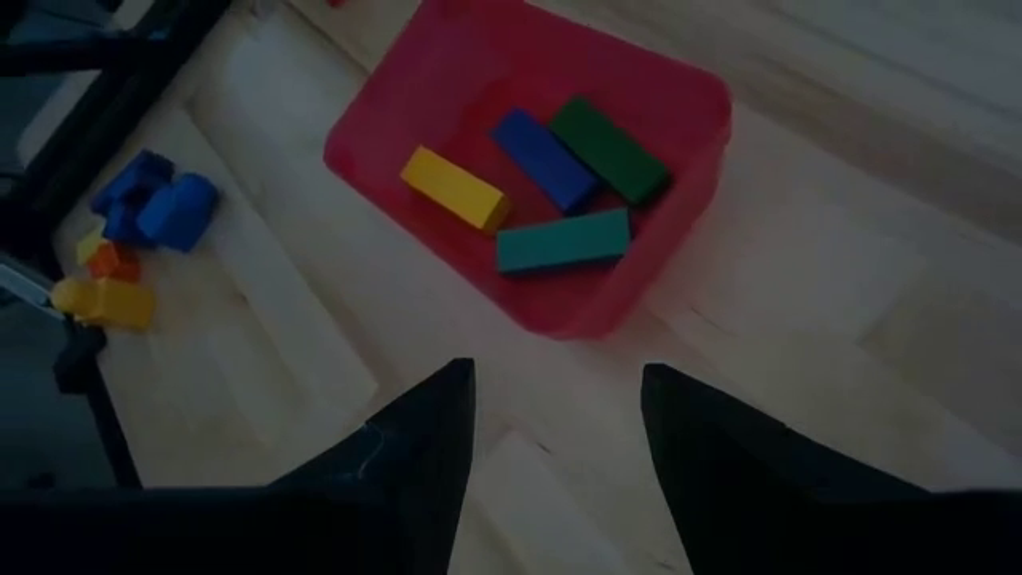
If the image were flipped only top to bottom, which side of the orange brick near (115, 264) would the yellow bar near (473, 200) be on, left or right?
right

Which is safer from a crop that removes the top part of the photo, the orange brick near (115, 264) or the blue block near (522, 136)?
the orange brick

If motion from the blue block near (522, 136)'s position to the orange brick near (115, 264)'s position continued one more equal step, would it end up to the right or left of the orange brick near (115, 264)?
left

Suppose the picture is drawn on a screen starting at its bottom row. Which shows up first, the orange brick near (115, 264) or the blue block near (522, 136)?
the orange brick

